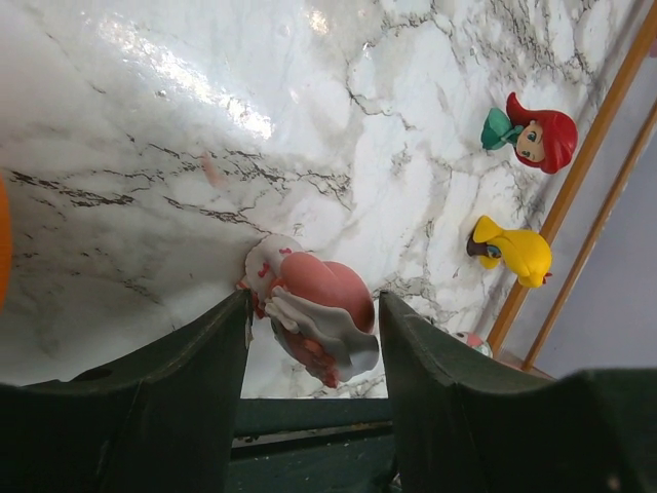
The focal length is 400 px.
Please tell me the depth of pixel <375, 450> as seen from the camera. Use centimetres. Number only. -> 33.2
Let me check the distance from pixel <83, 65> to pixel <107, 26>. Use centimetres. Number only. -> 1.2
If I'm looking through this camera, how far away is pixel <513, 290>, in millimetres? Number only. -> 363
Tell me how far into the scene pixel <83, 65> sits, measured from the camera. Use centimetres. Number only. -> 10.4
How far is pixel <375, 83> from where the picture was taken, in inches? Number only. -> 7.0
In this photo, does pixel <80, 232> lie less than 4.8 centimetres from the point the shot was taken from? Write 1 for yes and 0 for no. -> 0
